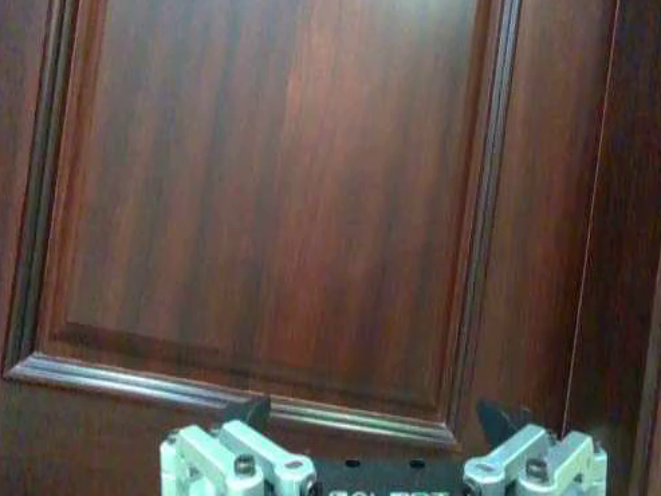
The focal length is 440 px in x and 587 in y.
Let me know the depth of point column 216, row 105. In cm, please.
The depth is 42.5 cm.
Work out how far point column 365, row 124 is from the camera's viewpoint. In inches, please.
Around 17.4 in.
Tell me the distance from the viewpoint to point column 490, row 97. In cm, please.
That's 45.4 cm.
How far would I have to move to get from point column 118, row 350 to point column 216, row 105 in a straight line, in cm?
roughly 19.7 cm
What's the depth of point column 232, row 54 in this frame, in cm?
It's roughly 42.7 cm from the lens.
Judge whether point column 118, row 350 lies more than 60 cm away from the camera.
No
